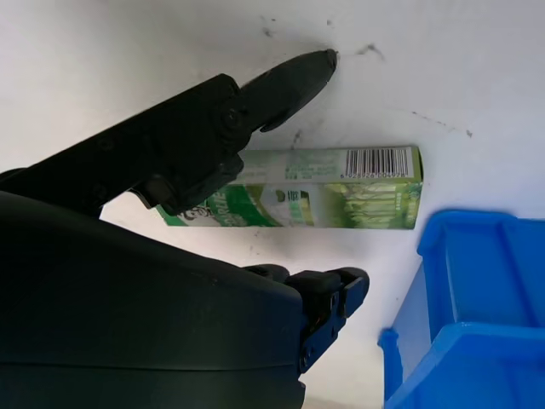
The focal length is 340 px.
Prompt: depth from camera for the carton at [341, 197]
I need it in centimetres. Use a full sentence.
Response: The camera's distance to the carton at [341, 197] comes out to 16.6 centimetres.

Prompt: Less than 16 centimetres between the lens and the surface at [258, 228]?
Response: no

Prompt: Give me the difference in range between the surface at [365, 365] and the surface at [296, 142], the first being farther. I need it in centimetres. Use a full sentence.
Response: The depth gap between the surface at [296, 142] and the farther surface at [365, 365] is 22.8 centimetres.

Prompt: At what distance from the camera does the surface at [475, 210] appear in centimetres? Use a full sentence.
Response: Looking through the camera, the surface at [475, 210] is about 20.1 centimetres away.

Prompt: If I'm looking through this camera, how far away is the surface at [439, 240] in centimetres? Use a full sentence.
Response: The camera is separated from the surface at [439, 240] by 20.5 centimetres.

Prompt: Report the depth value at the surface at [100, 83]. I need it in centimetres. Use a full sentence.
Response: Along the camera's viewing axis, the surface at [100, 83] is 17.5 centimetres out.

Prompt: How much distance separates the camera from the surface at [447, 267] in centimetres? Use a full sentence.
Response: The surface at [447, 267] has a depth from the camera of 17.7 centimetres.

